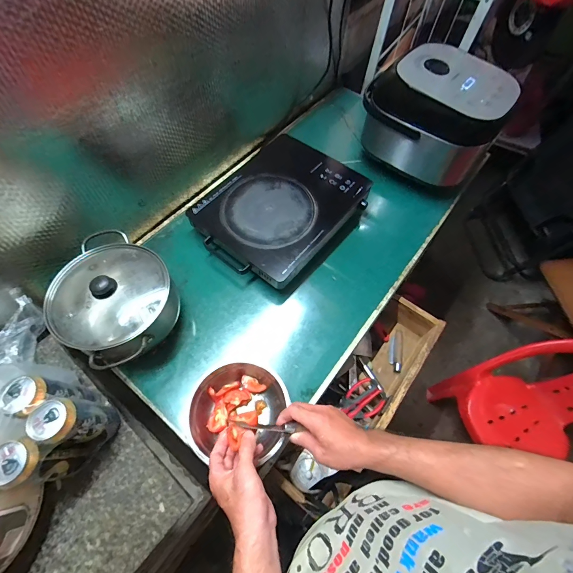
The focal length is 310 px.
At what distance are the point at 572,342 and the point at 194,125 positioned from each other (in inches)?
53.14

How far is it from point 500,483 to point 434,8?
4.563ft

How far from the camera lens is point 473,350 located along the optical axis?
5.229 feet

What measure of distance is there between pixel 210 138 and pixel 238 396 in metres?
0.666

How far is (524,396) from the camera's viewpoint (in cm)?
117.9

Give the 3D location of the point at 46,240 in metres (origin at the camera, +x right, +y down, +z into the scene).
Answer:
(-0.484, -0.093, 0.615)

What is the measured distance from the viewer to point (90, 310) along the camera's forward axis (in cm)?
55.0

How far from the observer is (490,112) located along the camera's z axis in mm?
715

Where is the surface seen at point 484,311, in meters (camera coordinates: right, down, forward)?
(1.062, 0.137, 1.636)

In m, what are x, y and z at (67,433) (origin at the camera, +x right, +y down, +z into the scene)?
(-0.329, 0.221, 0.459)

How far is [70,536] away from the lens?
51.9 cm

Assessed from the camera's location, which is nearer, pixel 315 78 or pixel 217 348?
pixel 217 348

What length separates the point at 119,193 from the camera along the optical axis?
2.244 feet

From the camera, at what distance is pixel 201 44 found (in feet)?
2.128

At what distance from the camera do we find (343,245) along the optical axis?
837 mm

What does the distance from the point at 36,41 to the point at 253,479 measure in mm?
684

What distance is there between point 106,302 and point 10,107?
0.323 meters

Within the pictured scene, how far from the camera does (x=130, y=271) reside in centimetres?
58.5

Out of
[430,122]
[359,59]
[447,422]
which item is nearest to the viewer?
[430,122]

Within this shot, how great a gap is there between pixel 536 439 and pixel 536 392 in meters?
0.167

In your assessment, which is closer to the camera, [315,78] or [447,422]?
[315,78]

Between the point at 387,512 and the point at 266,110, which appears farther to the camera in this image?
the point at 266,110

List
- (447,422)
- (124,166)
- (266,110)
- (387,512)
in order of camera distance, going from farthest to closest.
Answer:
1. (447,422)
2. (266,110)
3. (124,166)
4. (387,512)
